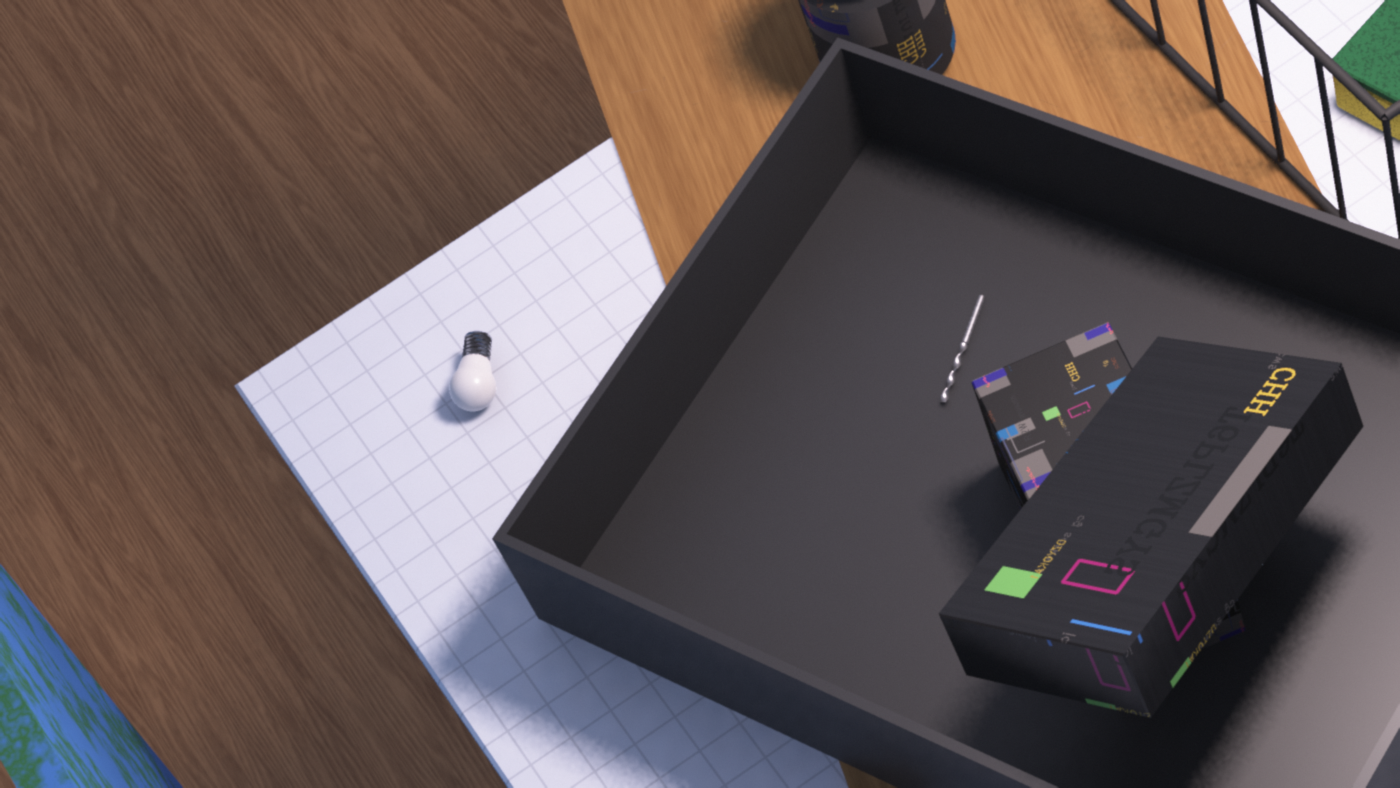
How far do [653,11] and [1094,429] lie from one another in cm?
41.4

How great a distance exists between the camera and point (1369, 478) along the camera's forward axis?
158.0 cm

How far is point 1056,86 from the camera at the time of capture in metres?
1.74

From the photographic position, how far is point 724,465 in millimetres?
1666

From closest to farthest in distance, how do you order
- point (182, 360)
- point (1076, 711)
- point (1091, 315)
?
1. point (1076, 711)
2. point (1091, 315)
3. point (182, 360)

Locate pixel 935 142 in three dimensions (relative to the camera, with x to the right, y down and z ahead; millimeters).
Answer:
(113, -121, 1714)

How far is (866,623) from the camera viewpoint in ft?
5.26

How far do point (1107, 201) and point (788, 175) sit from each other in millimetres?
151

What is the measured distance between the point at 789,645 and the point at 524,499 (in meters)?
0.14

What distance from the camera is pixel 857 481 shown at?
1.64 metres

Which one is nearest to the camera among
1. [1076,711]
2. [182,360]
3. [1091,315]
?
[1076,711]

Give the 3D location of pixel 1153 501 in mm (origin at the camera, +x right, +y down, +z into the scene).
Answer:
(187, 44, 1476)

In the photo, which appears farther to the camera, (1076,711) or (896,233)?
(896,233)

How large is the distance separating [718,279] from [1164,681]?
340 mm

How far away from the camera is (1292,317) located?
1634mm

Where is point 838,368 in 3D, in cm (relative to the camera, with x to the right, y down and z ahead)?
(6.5, -1.2, 168.0)

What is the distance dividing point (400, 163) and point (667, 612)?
3.970ft

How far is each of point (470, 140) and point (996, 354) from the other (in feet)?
3.60

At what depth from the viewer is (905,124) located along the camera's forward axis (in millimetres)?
1716

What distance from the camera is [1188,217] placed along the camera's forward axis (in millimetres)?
1636

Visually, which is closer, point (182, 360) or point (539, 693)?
point (539, 693)

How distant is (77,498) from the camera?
261.1cm
